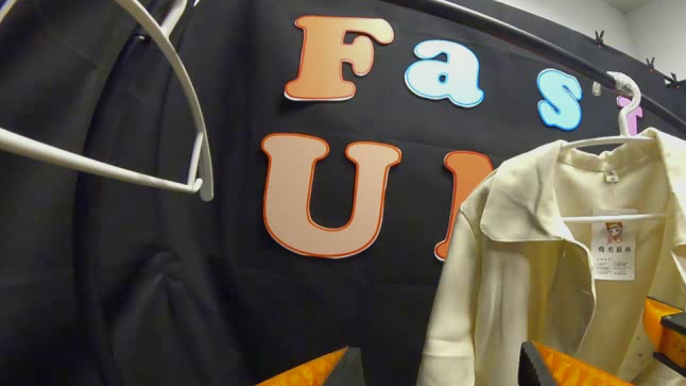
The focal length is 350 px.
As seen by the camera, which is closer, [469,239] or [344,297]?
[469,239]

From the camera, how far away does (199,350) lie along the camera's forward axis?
760 millimetres

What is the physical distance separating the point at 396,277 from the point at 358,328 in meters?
0.171

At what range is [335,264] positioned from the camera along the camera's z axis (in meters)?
0.785

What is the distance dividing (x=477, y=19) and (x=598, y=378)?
12.15 inches

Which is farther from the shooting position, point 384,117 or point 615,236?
point 384,117

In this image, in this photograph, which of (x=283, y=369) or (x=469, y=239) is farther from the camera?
(x=283, y=369)

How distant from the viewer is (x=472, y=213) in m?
0.344

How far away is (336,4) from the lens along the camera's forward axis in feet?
2.964

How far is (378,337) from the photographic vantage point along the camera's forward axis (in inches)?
29.69

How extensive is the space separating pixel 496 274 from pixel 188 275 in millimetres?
744

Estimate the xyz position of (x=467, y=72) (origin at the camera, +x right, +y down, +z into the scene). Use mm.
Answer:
(342, -399, 877)

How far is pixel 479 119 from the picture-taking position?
853mm

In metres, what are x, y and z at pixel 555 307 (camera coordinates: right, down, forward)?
(0.202, 0.133, 0.268)

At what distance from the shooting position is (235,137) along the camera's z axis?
83.8 cm

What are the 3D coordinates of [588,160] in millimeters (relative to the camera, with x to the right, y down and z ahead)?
(272, -44, 307)

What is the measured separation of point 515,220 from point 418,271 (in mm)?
518

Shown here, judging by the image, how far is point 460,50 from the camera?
35.12 inches

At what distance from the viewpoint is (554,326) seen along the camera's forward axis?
0.265m

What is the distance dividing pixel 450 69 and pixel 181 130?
0.764 m

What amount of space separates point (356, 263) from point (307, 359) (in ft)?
1.023
